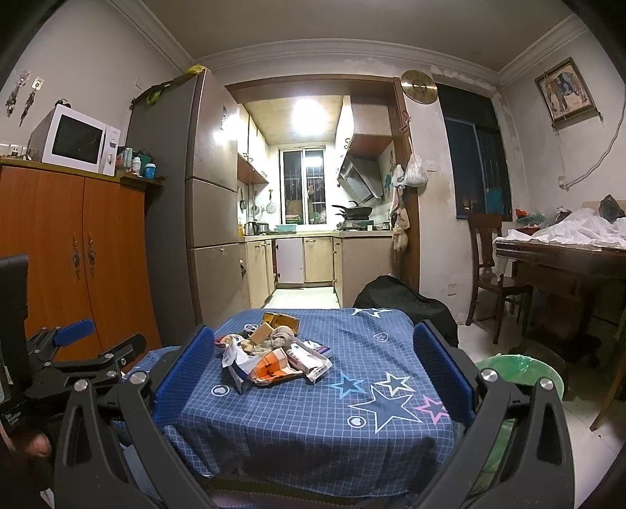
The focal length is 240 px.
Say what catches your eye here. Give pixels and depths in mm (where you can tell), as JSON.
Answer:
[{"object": "orange packet", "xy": [272, 365], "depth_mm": 441}, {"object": "orange cupboard", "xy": [58, 251]}, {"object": "white microwave", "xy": [78, 140]}]

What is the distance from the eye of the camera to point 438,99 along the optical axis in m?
1.56

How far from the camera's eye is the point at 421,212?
5.399 feet

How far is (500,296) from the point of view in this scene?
4.241 ft

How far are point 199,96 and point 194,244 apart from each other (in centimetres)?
82.7

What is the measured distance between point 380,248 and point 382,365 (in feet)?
5.24

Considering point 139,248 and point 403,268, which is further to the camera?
point 403,268

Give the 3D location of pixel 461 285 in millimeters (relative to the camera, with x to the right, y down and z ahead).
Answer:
(1198, 212, 1705)

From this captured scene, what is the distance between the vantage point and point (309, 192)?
4009mm

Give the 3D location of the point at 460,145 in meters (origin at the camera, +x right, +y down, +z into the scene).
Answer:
(1.282, -1.005, 1.665)

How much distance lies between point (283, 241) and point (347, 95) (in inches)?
88.20

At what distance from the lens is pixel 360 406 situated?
1.093ft

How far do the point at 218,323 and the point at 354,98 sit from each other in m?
2.16

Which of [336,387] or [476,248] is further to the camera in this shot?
[476,248]

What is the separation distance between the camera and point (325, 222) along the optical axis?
4.04 m

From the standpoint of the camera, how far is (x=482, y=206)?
172.6 centimetres

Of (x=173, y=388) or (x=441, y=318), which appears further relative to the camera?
(x=441, y=318)

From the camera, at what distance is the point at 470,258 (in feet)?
5.53
